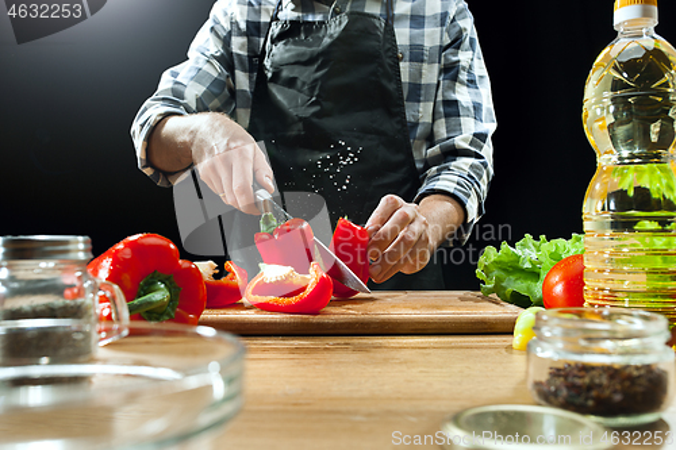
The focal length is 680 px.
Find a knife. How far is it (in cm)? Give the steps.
Location: (319, 246)
Opposite edges: (254, 192), (369, 292)
Size in pixels = √((369 - 254)² + (292 - 192)²) = 152 px
True size ≈ 18.5 cm
Depth = focal length · true size / size in pixels = 680 · 18.5 / 152 = 82.8 cm
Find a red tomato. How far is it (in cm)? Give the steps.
Location: (564, 284)
Opposite edges: (554, 307), (577, 254)
Size in pixels = √((577 - 554)² + (307 - 254)²) = 58 px
True size ≈ 5.6 cm
Depth = focal length · true size / size in pixels = 680 · 5.6 / 58 = 65.7 cm
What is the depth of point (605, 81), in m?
0.636
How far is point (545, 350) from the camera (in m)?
0.427
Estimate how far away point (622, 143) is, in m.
0.644
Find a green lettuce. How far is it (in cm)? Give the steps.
Location: (523, 268)
Opposite edges: (480, 287), (583, 239)
Size in pixels = √((583 - 480)² + (287 - 239)²) = 114 px
True size ≈ 13.0 cm
Depth = focal length · true size / size in pixels = 680 · 13.0 / 114 = 77.5 cm
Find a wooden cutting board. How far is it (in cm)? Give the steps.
Location: (376, 315)
Opposite edges: (200, 323), (522, 310)
Size in pixels = √((522 - 200)² + (323 - 310)²) = 322 px
True size ≈ 31.3 cm
Depth = focal length · true size / size in pixels = 680 · 31.3 / 322 = 66.1 cm
